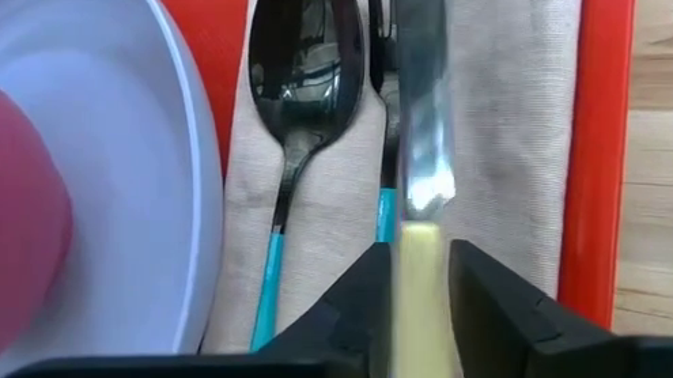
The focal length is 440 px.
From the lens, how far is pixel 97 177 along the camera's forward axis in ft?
0.68

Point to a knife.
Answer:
(418, 74)

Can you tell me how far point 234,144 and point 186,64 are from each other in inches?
1.25

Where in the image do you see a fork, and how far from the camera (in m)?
(385,203), 0.140 m

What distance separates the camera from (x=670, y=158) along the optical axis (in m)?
0.12

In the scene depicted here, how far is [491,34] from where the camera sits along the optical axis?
12.7 cm

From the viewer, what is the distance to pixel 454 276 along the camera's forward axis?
9.1 cm

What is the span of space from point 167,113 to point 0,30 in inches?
4.74

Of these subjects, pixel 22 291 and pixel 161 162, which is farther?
pixel 161 162

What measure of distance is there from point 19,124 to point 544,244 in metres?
0.18

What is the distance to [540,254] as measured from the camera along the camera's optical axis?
0.369 feet

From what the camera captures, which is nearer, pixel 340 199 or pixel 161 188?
pixel 340 199

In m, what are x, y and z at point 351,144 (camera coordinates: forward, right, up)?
(0.150, 0.005, 0.015)

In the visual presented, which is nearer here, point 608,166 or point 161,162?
point 608,166

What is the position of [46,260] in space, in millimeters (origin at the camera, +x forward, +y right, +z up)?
(171, -106, -26)

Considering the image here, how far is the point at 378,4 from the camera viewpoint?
0.477ft

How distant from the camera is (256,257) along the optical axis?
0.526 feet

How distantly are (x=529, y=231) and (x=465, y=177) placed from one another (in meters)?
0.03

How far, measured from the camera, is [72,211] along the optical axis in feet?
0.70

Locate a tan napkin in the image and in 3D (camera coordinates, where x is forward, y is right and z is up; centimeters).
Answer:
(517, 74), at (12.1, 5.1, 3.3)

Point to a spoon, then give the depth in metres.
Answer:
(306,48), 0.146 metres
